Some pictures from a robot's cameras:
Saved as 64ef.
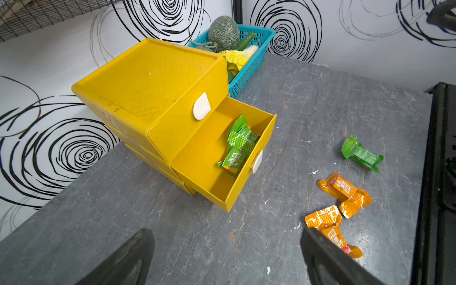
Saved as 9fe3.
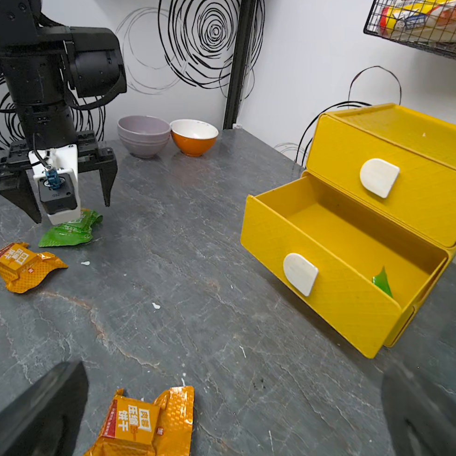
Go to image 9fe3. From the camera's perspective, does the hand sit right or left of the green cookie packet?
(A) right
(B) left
A
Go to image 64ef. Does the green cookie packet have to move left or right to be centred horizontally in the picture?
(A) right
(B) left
B
